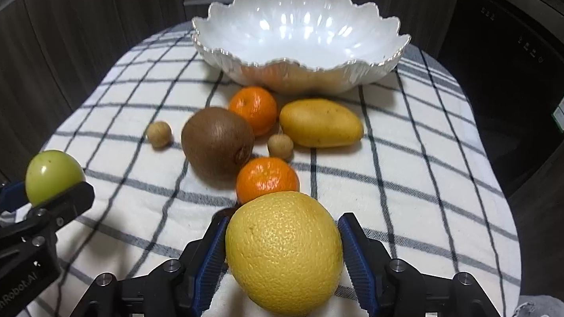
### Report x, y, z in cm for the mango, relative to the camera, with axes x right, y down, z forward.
2.6, -2.6, 20.6

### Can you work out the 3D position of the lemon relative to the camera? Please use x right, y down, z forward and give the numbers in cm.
0.0, 3.4, 8.9

